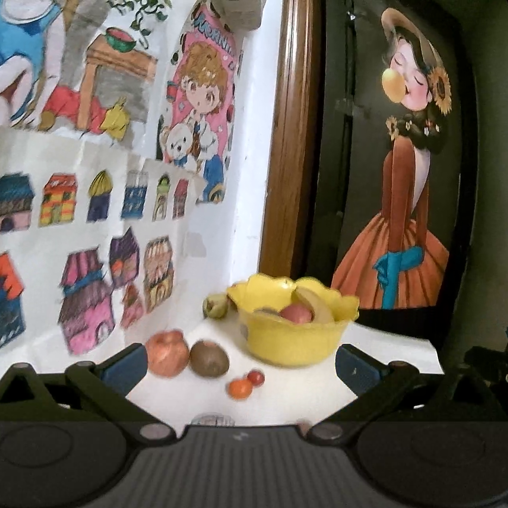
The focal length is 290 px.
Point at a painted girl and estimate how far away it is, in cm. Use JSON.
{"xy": [394, 265], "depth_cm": 98.5}
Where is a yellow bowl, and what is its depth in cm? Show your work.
Location: (277, 340)
Opposite edges: (239, 317), (346, 325)
Span in the image = √((346 − 239)² + (325 − 317)²) = 107 px
True span ≈ 16.3 cm
Distance from the camera = focal length × true span / span in the image = 290 × 16.3 / 107 = 44.2 cm
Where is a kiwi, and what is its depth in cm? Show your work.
Location: (209, 360)
Opposite edges: (190, 358), (228, 358)
Span in the image = 228 − 190 = 38 px
True span ≈ 5.4 cm
Distance from the camera = focal length × true span / span in the image = 290 × 5.4 / 38 = 41.2 cm
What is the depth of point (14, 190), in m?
0.18
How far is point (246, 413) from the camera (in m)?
0.34
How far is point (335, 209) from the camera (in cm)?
87.7
